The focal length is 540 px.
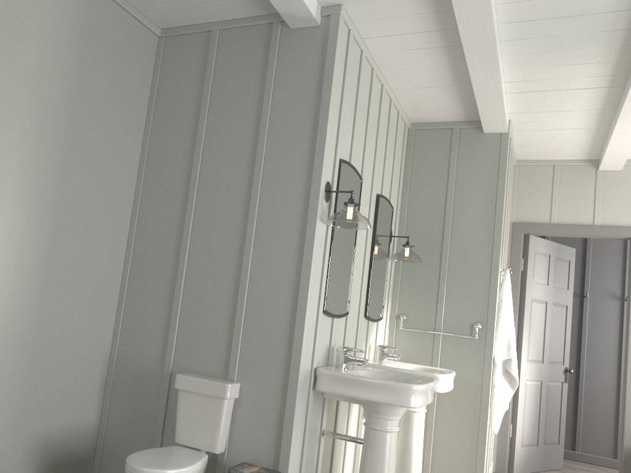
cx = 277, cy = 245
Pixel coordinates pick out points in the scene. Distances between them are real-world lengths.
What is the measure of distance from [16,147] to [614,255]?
573 cm

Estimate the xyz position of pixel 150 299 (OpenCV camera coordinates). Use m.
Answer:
(-0.72, 0.31, 3.08)

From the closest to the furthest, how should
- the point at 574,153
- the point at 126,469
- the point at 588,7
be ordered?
the point at 126,469 < the point at 588,7 < the point at 574,153

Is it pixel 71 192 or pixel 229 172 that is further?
pixel 229 172

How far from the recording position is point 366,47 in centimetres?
324

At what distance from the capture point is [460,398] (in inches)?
156

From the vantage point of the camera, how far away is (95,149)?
2.94m

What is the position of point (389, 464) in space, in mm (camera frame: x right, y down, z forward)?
(568, 1110, 2758)

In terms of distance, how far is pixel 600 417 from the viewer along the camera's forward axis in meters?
5.53

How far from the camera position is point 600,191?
4680 millimetres

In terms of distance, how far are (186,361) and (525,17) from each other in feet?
8.19

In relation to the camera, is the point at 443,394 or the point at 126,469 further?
the point at 443,394

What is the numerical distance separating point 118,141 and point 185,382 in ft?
4.58

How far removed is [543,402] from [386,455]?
9.54ft

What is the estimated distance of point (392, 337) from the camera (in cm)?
421

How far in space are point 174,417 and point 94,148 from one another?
1503mm

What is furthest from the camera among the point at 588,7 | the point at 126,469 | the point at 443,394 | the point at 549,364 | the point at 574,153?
the point at 549,364

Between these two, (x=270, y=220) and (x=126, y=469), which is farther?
(x=270, y=220)

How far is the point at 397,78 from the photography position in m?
3.63

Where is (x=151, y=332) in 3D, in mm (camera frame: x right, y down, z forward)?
(-701, 491, 3042)

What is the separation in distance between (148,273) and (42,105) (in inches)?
41.3

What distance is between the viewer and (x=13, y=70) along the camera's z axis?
8.07ft

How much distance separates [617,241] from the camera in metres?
5.71
